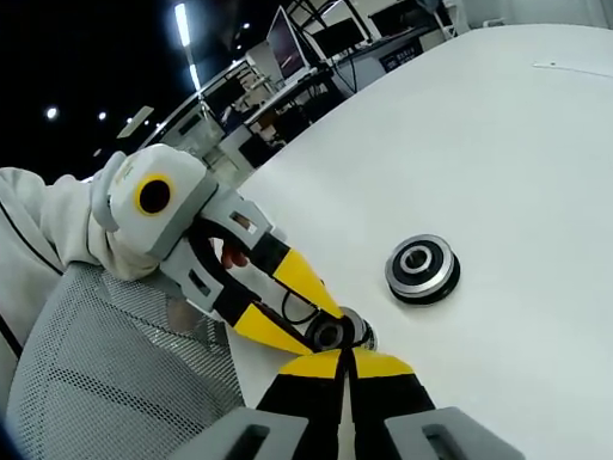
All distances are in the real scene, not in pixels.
A straight line from the point at (218, 104) to the point at (178, 179) would be 153 in long.
Checking the point at (466, 30) against the point at (188, 161), the one with less depth is the point at (188, 161).
The camera is separated from the point at (178, 179) by 6 in.
